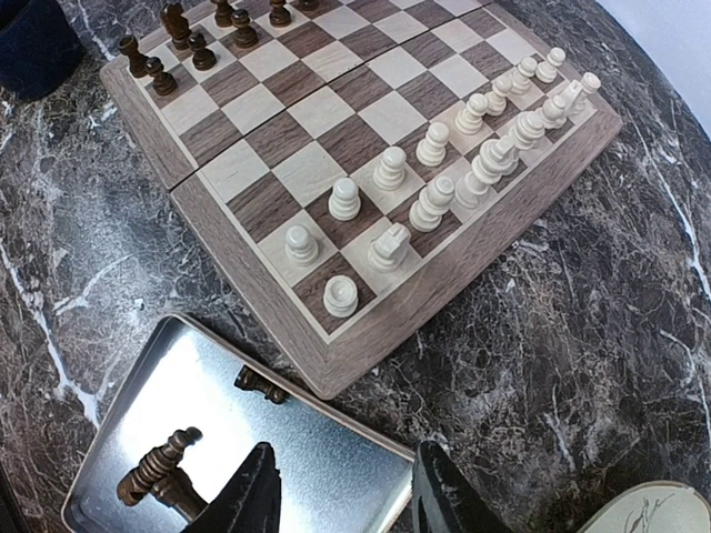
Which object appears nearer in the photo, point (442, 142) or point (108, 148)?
point (442, 142)

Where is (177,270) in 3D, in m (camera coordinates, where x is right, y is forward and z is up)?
(-0.101, 0.214, -0.002)

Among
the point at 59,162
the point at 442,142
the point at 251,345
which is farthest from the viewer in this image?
the point at 59,162

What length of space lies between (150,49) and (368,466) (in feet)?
1.04

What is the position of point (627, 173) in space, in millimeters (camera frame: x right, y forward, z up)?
(224, 239, 74)

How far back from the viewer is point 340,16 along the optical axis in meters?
0.23

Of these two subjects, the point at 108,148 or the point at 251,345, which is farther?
the point at 108,148

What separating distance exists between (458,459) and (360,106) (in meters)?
0.21

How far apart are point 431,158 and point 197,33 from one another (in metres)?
0.17

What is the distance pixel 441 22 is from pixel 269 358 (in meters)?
0.26

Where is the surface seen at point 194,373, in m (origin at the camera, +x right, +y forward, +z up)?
(-0.085, 0.198, -0.060)

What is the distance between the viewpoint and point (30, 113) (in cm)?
24.3

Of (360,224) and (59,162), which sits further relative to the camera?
(59,162)

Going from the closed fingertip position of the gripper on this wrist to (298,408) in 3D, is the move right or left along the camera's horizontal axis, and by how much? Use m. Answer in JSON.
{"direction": "left", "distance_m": 0.026}

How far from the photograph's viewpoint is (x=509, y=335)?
0.685ft

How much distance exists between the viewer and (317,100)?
21.3cm

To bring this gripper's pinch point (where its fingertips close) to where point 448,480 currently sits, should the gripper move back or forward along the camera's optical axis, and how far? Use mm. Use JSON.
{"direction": "back", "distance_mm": 22}

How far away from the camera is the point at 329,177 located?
0.20 metres

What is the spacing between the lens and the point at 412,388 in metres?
0.20

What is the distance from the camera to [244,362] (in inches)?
7.36

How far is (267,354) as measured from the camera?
0.20 meters

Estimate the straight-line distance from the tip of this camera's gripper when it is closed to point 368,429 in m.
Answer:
0.10

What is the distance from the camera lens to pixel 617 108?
0.26m

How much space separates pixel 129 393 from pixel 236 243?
0.373ft

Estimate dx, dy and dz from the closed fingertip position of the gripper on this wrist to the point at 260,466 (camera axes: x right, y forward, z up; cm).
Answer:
(-2.0, -1.5, 0.5)

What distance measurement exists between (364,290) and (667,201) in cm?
27.1

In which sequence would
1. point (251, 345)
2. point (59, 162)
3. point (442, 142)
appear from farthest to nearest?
point (59, 162) > point (251, 345) > point (442, 142)
